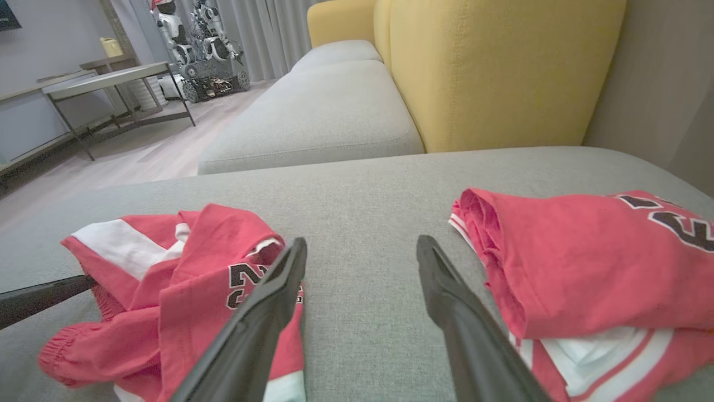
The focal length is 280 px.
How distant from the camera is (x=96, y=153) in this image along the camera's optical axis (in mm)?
1973

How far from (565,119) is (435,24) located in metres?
0.315

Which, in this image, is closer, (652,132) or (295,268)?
(295,268)

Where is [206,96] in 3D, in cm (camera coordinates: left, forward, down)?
(164.4, 296.7, -139.5)

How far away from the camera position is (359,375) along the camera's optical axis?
0.188 metres

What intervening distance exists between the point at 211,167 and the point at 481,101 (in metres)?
0.607

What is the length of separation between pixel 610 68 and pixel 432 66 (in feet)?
1.069

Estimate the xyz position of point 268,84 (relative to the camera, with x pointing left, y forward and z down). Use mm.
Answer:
(1057, 3245, -1657)

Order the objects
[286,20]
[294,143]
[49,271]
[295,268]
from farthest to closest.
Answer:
1. [286,20]
2. [294,143]
3. [49,271]
4. [295,268]

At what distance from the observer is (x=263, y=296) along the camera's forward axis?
0.263ft

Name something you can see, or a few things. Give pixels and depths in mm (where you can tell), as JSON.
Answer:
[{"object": "garment", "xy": [167, 279]}, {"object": "jersey", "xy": [586, 262], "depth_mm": 191}, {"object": "yellow back cushion", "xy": [502, 72], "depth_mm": 475}]

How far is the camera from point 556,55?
1.490 feet

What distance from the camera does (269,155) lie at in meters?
0.636

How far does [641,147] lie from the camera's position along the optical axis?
1.494 feet

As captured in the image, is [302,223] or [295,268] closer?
[295,268]

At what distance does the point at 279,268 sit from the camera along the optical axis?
0.094m

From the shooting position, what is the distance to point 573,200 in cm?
25.2

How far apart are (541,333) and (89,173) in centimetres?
236.6
